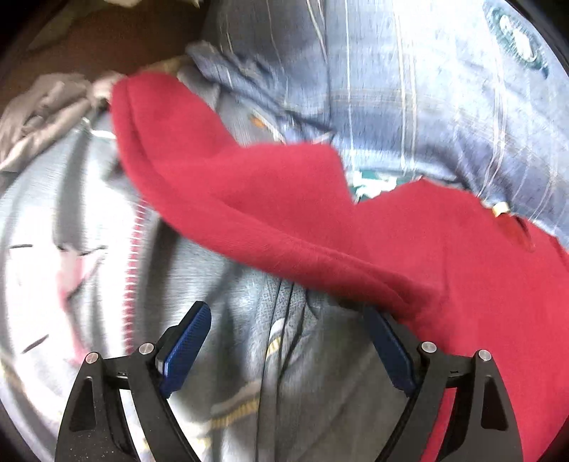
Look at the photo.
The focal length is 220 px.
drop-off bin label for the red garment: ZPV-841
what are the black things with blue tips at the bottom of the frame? They're the gripper's fingers.
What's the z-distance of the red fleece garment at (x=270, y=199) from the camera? approximately 125 mm
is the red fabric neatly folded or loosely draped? It's loosely draped.
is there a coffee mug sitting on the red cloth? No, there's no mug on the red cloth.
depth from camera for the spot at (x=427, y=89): approximately 185 mm
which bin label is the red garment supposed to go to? ZPV-841
